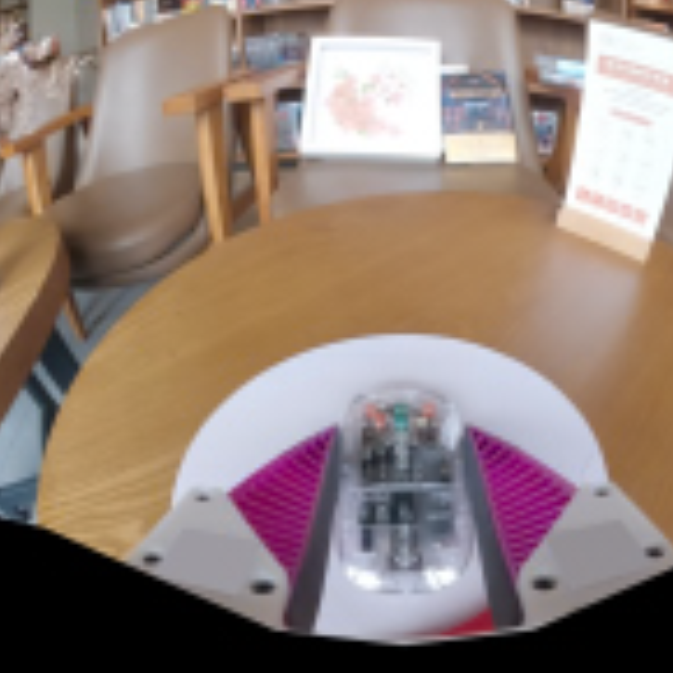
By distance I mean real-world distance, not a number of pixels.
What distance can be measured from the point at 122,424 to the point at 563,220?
1.423 feet

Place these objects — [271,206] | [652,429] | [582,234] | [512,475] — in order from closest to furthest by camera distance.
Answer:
1. [512,475]
2. [652,429]
3. [582,234]
4. [271,206]

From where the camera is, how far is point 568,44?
1400 millimetres

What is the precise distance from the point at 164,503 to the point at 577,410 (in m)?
0.246

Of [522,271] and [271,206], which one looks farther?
[271,206]

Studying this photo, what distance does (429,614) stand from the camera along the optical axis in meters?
0.144

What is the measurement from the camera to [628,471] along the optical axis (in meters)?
0.177

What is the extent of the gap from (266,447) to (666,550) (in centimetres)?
19.6

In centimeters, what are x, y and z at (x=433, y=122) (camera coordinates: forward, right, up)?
(76.0, 19.7, 45.1)

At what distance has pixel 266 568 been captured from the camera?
78 mm

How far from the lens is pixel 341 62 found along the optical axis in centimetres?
75.6

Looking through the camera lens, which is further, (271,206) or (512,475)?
(271,206)

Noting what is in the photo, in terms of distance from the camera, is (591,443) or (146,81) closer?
(591,443)

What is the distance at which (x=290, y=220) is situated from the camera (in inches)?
16.33

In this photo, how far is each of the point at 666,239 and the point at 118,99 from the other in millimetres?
1354

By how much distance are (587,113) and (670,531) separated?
1.183 feet

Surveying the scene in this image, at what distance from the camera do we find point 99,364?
27.8 cm

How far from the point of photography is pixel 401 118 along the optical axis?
769 millimetres

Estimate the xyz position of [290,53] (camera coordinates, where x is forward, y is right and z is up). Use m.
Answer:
(1.502, -0.263, 1.247)

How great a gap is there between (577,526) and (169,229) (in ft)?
2.490

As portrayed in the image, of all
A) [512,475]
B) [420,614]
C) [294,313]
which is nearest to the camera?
[512,475]

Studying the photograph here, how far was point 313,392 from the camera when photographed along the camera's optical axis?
0.813 ft

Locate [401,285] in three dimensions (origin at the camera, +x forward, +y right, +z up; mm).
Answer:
(321, 52, 41)
